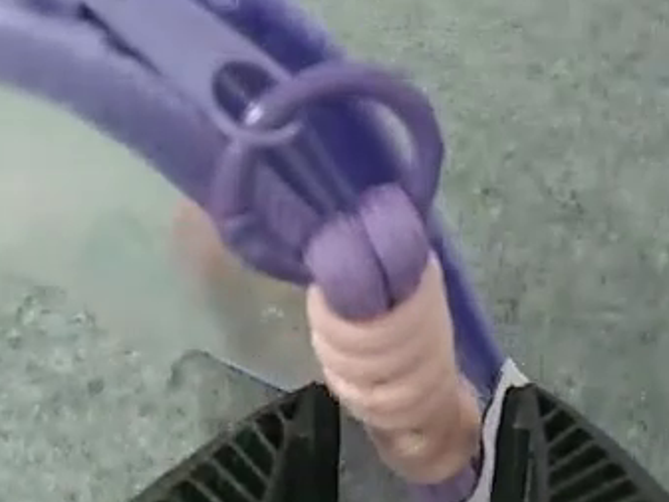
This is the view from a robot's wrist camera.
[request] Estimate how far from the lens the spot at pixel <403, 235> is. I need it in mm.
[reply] 112 mm
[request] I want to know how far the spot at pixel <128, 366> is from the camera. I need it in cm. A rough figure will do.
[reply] 29 cm
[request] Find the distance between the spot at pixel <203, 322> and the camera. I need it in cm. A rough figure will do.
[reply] 30 cm
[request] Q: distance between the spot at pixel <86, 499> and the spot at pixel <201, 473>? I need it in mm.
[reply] 172 mm
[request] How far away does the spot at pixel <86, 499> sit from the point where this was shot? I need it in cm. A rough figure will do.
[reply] 27 cm
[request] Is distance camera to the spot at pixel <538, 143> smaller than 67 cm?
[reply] yes
